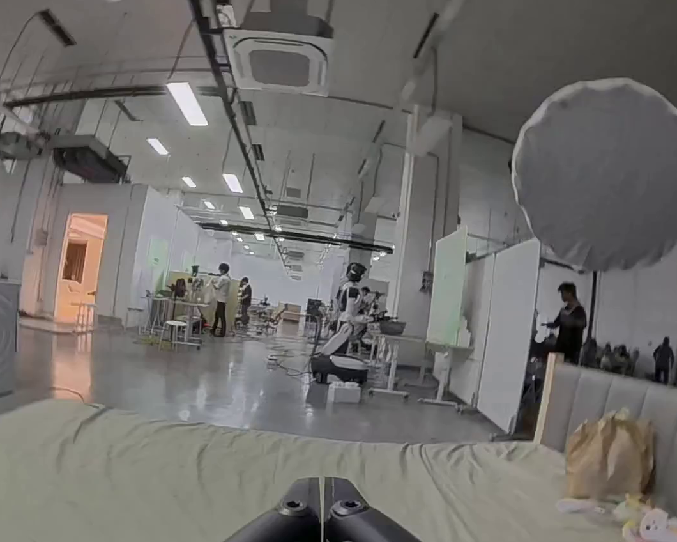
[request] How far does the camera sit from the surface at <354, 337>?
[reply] 4.96 m
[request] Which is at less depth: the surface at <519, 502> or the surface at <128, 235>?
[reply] the surface at <519, 502>
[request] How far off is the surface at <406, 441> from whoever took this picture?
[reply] 2.57 m
